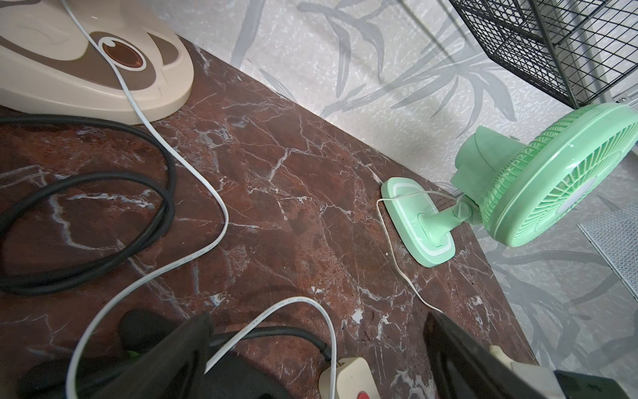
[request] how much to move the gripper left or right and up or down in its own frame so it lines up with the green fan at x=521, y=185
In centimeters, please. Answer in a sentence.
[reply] The in-plane displacement from the gripper axis to the green fan at x=521, y=185 amounts to 26.3 centimeters right and 2.7 centimeters down.
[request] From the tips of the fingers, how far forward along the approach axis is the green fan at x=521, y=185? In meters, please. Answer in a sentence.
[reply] Along the tool axis, the green fan at x=521, y=185 sits beyond the tool tip by 0.201 meters.
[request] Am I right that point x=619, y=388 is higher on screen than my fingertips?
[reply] No.
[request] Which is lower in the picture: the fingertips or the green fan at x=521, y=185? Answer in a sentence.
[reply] The fingertips are lower in the picture.
